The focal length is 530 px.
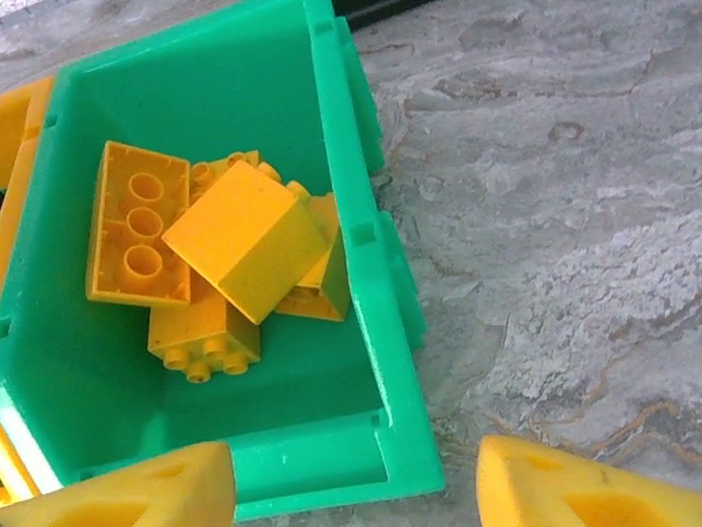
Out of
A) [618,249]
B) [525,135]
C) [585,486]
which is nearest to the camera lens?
[585,486]

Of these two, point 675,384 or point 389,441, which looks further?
point 675,384

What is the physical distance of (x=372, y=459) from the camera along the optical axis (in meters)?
0.15

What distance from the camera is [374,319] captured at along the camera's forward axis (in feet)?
0.44

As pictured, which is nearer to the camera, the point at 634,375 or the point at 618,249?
the point at 634,375

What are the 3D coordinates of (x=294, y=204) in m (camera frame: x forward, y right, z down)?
(0.168, -0.018, -0.018)

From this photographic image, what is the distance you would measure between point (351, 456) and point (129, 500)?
0.288 feet

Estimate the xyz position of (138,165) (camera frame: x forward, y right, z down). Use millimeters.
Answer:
(202, -81, -37)

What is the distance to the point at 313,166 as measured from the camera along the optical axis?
26.6cm

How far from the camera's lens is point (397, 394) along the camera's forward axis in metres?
0.14

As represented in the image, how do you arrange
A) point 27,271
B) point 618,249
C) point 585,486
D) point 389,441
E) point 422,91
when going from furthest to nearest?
point 422,91, point 618,249, point 27,271, point 389,441, point 585,486

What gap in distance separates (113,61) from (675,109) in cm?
23.1

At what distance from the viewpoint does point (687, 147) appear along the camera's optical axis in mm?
208

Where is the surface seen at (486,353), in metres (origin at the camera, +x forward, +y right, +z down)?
(0.193, 0.049, 0.033)

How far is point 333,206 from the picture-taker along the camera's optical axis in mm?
198

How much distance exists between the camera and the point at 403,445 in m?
0.14

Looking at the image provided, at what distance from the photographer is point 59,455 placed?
0.526ft

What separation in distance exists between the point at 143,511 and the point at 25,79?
419 millimetres

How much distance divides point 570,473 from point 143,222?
0.548 feet

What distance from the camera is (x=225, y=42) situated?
0.693 feet

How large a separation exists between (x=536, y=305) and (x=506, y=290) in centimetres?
1.2

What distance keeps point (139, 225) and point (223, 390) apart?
0.07 meters

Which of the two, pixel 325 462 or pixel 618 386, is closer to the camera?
pixel 325 462
